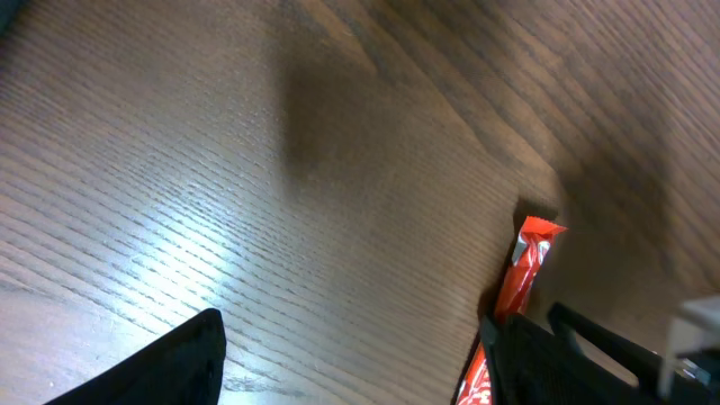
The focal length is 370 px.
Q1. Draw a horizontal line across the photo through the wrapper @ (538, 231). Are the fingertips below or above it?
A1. below

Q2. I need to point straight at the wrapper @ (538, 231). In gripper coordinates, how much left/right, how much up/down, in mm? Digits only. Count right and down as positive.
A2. 108, 42

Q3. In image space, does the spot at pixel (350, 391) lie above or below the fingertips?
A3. below

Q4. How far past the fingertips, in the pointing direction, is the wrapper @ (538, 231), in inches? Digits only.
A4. 4.8

